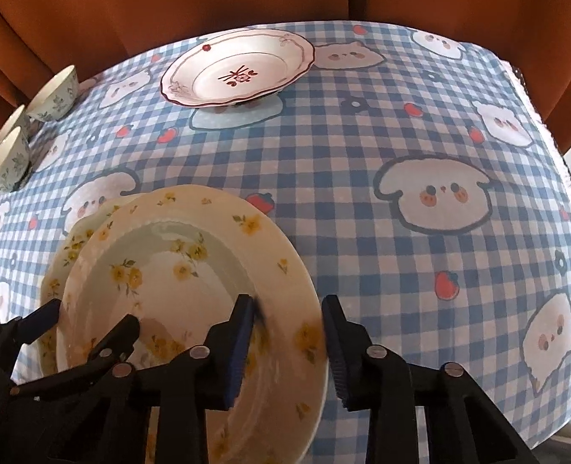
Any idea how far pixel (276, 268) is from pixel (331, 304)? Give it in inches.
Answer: Straight line: 1.2 inches.
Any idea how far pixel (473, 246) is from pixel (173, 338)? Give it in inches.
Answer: Straight line: 9.0 inches.
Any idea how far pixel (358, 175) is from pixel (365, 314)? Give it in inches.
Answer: Straight line: 4.3 inches.
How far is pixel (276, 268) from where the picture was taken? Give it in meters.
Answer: The camera is 0.116 meters from pixel (276, 268).
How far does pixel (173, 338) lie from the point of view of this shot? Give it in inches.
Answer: It's about 5.5 inches away.
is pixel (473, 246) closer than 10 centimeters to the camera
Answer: No
